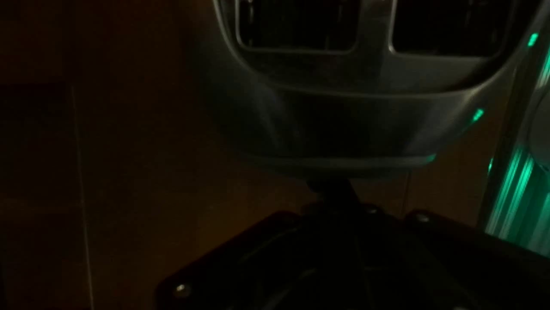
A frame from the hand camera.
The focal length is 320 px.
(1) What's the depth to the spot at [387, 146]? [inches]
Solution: 4.6 in.
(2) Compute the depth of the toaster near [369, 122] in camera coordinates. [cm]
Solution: 11.0 cm.
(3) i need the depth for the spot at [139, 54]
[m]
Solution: 0.262 m.
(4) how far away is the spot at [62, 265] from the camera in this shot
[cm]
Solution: 30.8 cm.
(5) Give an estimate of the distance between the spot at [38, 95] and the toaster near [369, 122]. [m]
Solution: 0.282 m.
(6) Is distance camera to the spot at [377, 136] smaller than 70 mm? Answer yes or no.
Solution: No.
